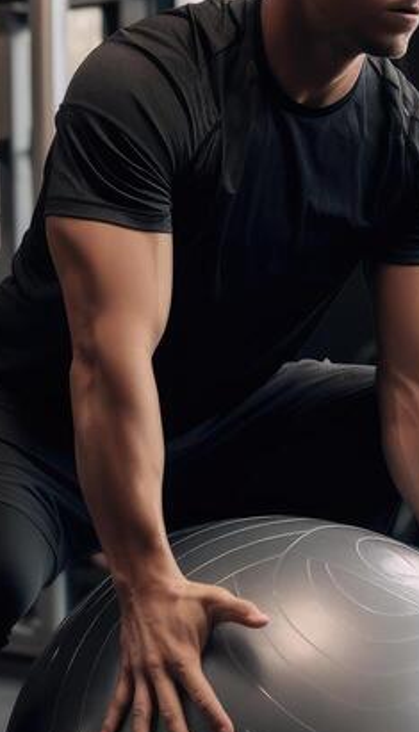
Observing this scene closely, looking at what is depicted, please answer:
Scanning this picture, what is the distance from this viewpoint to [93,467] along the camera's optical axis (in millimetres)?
1785

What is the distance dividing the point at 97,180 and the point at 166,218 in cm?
8

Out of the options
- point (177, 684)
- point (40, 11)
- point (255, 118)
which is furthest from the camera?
point (40, 11)

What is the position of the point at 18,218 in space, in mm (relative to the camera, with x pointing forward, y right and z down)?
(4667, -437, -339)

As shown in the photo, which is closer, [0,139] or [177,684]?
[177,684]

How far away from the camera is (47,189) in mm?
1902

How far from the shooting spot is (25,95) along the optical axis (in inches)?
188

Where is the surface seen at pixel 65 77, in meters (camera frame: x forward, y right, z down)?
(4.45, -0.31, -0.63)

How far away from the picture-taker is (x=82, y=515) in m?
2.07

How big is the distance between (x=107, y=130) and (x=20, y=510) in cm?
37

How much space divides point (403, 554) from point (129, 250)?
370 millimetres

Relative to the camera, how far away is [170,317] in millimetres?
2072

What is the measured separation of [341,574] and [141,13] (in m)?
3.26

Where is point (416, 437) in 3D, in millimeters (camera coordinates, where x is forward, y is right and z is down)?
(2070, 213, 73)

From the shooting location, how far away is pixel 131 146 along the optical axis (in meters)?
1.87

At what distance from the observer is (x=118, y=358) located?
1.78 m

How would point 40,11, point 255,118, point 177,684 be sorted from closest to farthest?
point 177,684 → point 255,118 → point 40,11

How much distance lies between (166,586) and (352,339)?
14.7ft

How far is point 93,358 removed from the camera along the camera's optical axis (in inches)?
70.7

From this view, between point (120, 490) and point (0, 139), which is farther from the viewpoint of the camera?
point (0, 139)

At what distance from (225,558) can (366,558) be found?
125 mm

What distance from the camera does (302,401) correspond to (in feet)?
7.24
